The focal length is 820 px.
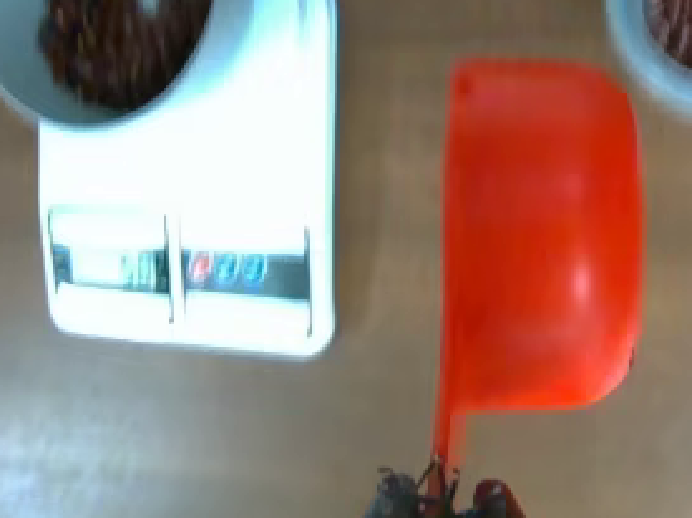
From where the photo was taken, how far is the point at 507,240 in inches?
4.19

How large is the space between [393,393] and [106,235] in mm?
159

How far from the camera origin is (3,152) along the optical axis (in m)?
0.464

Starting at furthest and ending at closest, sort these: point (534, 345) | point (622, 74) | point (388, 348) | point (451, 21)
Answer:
point (388, 348) → point (451, 21) → point (622, 74) → point (534, 345)

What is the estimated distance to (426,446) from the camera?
381mm

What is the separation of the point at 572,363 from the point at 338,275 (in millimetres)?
284

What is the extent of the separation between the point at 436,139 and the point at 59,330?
0.232 m

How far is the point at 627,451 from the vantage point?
1.124 feet

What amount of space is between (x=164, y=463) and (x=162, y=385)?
41mm

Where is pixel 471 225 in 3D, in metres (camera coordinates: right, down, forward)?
(0.017, -0.005, 0.108)

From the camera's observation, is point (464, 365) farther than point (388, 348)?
No

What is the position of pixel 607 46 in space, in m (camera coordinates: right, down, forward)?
(0.111, -0.090, 0.330)

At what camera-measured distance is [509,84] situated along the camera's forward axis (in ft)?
0.379

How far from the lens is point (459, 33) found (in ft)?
1.166

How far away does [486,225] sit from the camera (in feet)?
0.351

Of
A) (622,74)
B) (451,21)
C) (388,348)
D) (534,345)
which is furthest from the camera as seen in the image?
(388,348)

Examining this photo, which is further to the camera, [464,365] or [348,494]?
[348,494]

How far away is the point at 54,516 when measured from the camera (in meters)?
0.473

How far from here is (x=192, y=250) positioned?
0.398 metres

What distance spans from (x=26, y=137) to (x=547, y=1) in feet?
0.930

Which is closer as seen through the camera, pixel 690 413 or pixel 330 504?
pixel 690 413

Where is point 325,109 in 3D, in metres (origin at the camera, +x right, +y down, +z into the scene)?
(-0.008, -0.066, 0.362)

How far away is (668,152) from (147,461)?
303 millimetres
